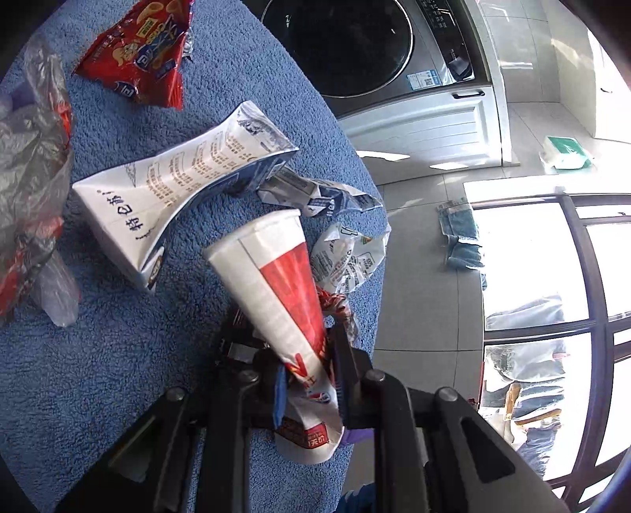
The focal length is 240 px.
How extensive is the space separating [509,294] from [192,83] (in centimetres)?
107.3

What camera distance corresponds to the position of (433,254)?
814 millimetres

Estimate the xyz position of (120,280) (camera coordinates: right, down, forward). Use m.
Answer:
(-0.099, 0.008, 0.096)

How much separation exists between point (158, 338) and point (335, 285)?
0.479 feet

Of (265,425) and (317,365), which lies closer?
(265,425)

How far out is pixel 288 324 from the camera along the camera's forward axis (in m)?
0.085

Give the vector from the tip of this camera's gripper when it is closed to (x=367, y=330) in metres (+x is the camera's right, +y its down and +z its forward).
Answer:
(0.081, 0.059, 0.210)

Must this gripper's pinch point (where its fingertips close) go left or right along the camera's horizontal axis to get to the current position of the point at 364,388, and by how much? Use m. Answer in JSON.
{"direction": "right", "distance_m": 0.018}

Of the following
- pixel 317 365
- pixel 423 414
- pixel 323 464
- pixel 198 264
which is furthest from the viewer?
pixel 323 464

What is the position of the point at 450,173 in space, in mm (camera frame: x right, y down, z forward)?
(634, -421, 919)

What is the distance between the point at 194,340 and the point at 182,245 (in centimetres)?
5.8

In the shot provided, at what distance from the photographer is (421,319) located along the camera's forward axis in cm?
73.4

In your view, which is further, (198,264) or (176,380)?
(198,264)

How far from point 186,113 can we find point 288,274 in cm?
14.2

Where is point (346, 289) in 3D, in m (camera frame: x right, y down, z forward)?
(0.035, 0.024, 0.245)

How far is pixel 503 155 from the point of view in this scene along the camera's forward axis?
719 millimetres

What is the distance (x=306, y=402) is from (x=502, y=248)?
1080 mm

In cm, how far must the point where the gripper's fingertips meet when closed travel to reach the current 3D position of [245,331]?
4.6

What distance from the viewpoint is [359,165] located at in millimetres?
367

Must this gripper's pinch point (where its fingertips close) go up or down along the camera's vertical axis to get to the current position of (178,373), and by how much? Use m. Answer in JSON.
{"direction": "down", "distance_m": 0.029}

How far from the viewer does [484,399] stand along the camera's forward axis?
2.548 ft

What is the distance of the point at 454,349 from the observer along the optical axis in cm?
62.5

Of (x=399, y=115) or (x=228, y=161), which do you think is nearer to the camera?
(x=228, y=161)

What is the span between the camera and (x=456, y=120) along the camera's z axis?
68.3cm

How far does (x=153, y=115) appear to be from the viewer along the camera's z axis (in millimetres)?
106

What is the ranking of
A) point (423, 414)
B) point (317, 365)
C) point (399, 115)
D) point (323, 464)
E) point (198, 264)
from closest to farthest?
point (423, 414)
point (317, 365)
point (198, 264)
point (323, 464)
point (399, 115)

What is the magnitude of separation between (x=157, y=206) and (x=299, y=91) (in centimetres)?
24.9
